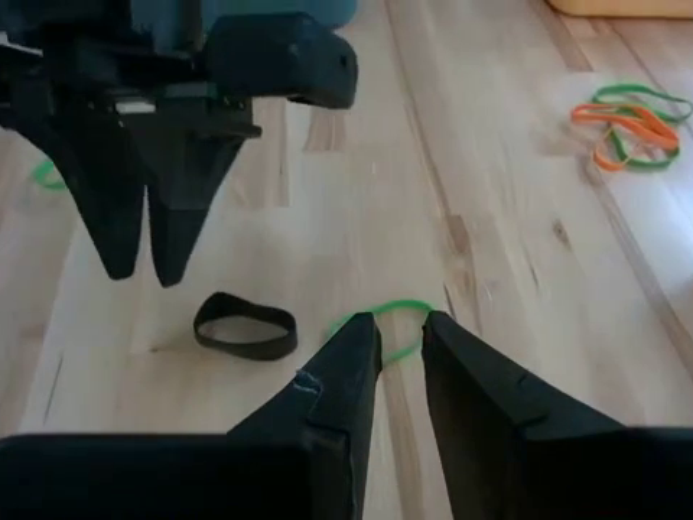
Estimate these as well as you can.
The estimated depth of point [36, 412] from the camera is 23cm.
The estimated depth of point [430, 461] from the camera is 22cm.
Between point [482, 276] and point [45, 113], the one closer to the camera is point [45, 113].
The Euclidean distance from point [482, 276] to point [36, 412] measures 24cm.
